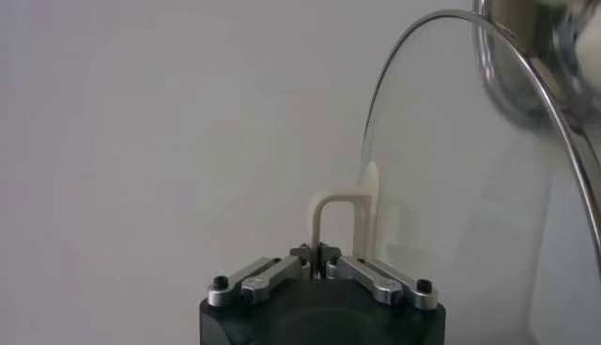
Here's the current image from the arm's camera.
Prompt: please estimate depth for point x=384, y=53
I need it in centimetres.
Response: The depth of point x=384, y=53 is 49.1 cm.

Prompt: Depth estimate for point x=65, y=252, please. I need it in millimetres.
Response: The depth of point x=65, y=252 is 630 mm.

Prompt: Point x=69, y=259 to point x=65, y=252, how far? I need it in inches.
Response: Point x=69, y=259 and point x=65, y=252 sit about 0.6 in from each other.

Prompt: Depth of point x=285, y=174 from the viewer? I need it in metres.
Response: Seen from the camera, point x=285, y=174 lies at a depth of 0.559 m.

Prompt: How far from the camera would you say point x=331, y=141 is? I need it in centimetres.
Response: Relative to the camera, point x=331, y=141 sits at a depth of 53.7 cm.

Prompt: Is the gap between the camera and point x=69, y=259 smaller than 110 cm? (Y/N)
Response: Y.

